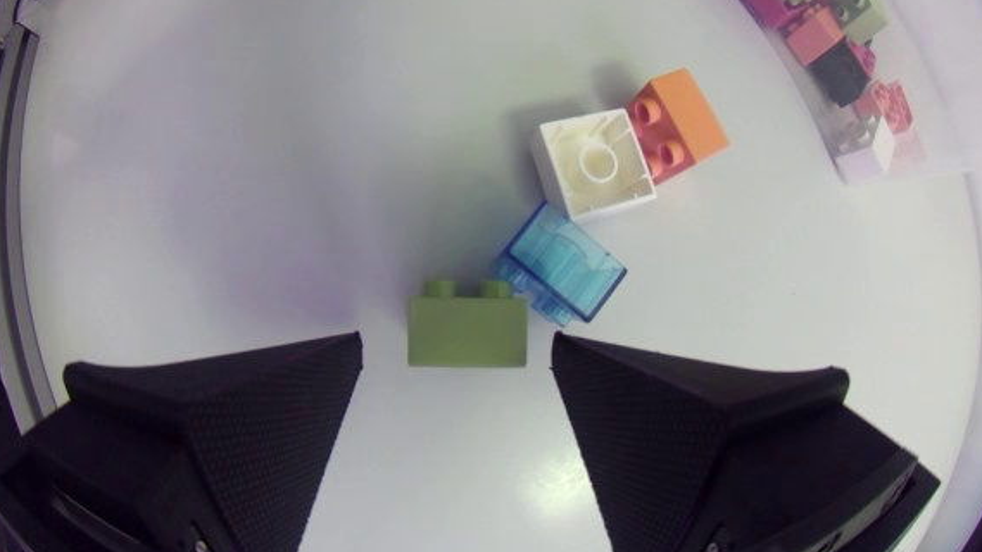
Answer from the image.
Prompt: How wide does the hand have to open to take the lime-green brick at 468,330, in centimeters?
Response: My estimate is 2 centimeters.

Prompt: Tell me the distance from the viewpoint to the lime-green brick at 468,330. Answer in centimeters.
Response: Depth: 10 centimeters.

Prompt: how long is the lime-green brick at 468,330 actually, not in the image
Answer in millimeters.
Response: Roughly 31 millimeters.

